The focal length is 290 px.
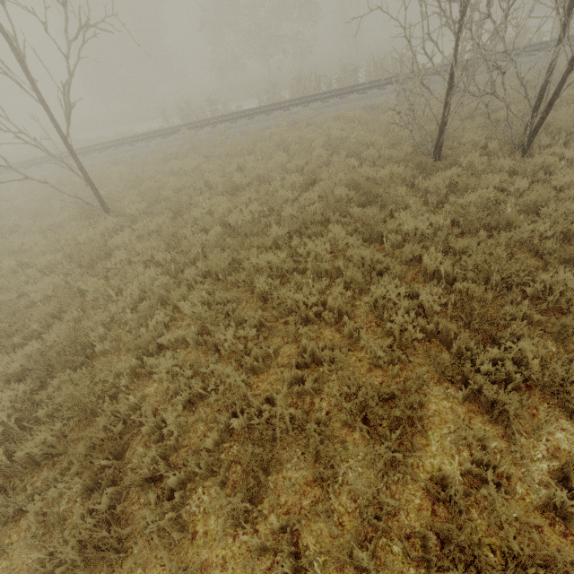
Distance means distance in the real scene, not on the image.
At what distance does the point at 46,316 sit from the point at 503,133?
40.9ft

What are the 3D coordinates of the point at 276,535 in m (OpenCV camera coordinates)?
(-0.10, 2.38, 2.74)

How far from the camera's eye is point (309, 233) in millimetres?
6227

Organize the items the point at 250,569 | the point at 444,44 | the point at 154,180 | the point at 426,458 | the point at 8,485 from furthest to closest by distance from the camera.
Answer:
the point at 444,44 → the point at 154,180 → the point at 8,485 → the point at 426,458 → the point at 250,569

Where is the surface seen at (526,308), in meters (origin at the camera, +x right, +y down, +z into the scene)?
(3.18, 0.29, 3.81)

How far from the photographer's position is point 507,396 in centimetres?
285

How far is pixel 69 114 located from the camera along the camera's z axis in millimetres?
7816

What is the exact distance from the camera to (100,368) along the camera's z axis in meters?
4.73

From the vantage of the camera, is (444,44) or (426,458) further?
(444,44)

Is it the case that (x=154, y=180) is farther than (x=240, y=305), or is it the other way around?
(x=154, y=180)

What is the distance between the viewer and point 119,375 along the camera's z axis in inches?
175

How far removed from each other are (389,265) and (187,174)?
29.4 feet

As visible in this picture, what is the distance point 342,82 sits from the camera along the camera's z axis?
1956 centimetres

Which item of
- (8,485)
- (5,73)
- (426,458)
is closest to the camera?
(426,458)

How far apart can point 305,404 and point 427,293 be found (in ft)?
8.03

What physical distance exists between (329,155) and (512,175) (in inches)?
215

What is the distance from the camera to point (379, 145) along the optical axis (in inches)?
357

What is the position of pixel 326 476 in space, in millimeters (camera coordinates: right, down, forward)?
(402, 1909, 2889)

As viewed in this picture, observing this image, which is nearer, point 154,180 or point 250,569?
point 250,569

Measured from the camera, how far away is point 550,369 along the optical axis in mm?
2936

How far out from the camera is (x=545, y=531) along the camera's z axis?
243 cm

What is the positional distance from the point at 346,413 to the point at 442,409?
1.11m
